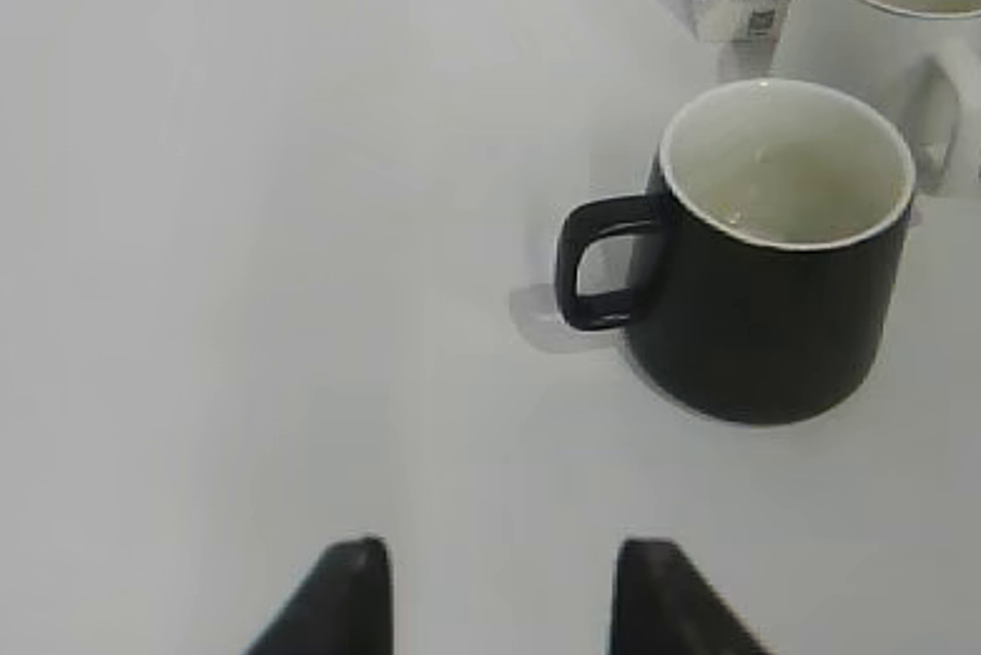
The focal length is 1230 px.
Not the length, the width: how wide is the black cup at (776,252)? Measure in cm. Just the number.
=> 10.2
